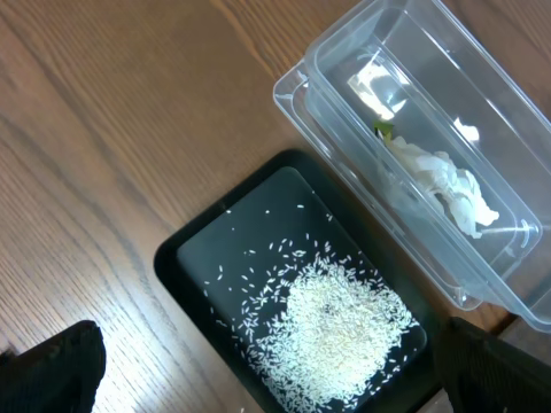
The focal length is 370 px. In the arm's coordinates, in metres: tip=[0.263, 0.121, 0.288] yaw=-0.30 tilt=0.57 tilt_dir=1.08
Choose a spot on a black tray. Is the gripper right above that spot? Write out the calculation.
Black tray: at (288, 204)
Spot straight below the gripper: (230, 269)
Error right in the picture ≈ 0.060 m
Error up in the picture ≈ 0.069 m
Picture right, in the arm's axes = (cos(yaw), sin(yaw)) = (cos(-0.30), sin(-0.30)) = (0.955, -0.296)
Picture up, in the arm's axes = (-sin(yaw), cos(yaw)) = (0.296, 0.955)
Move = error right × picture right + error up × picture up = 0.060 × (0.955, -0.296) + 0.069 × (0.296, 0.955) = (0.078, 0.048) m
Target = tip + move = (0.263, 0.121) + (0.078, 0.048) = (0.341, 0.169) m
Length of the move = √(0.078² + 0.048²) = 0.092 m
Lined up (within 0.02 m)? 0.092 ≥ 0.02, so no
